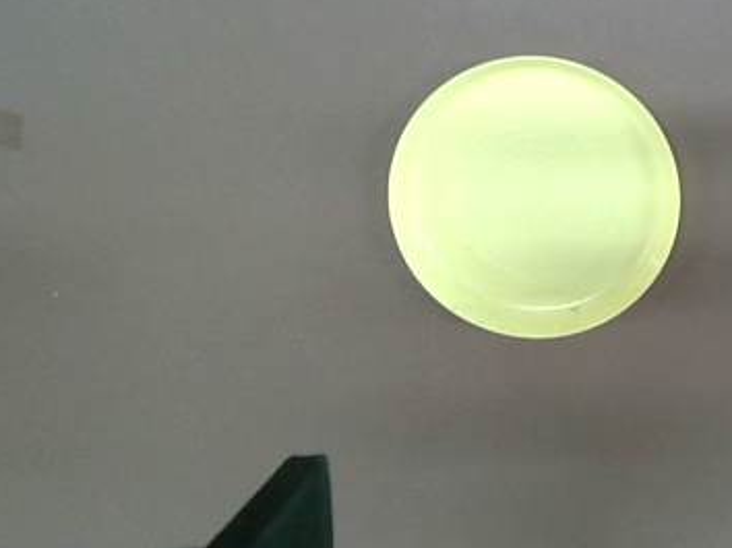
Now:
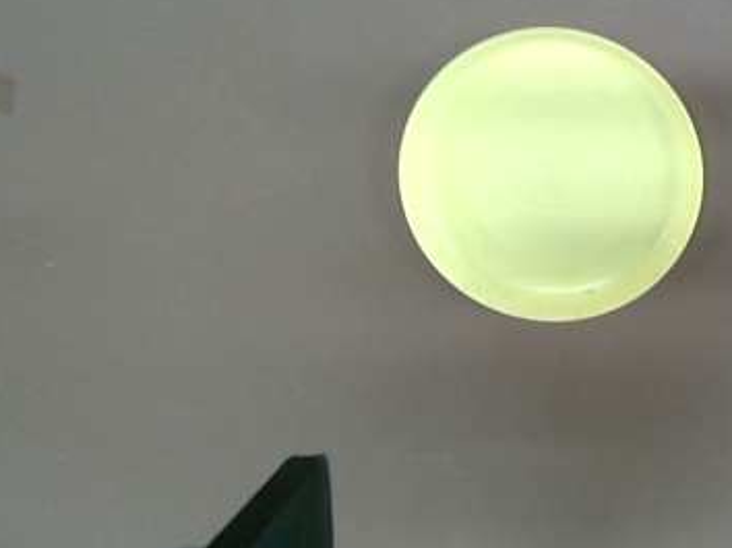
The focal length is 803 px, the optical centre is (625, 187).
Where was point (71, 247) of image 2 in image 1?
[76, 275]
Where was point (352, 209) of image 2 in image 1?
[345, 234]
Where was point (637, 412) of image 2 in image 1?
[625, 427]
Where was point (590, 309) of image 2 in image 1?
[575, 325]
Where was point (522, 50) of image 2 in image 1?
[504, 78]
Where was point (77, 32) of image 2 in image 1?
[82, 69]
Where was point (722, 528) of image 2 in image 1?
[712, 541]
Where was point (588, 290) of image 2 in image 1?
[572, 308]
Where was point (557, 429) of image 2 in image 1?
[547, 445]
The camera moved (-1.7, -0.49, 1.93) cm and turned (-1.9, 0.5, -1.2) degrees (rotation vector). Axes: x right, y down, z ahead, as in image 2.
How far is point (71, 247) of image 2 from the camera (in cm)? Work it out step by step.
In image 1: (76, 275)
Lens distortion: too large to triangulate
Estimated depth: about 51.8 cm
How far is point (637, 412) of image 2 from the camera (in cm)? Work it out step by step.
In image 1: (625, 427)
Lens distortion: small
Without the rotation = (625, 427) rotated by (1.9, -0.5, 1.2) degrees = (613, 398)
Shift in x = 613 - 637 = -24 px
Pixels from centre = 613 - 625 = -12 px
Depth = (focal length * move right - pixels from centre * move ahead) / shift = (803 * (-1.7) - (-12) * 1.93) / (-24) = (-1365.1 - (-23.16)) / (-24) = -1341.94 / (-24) = 55.9 cm
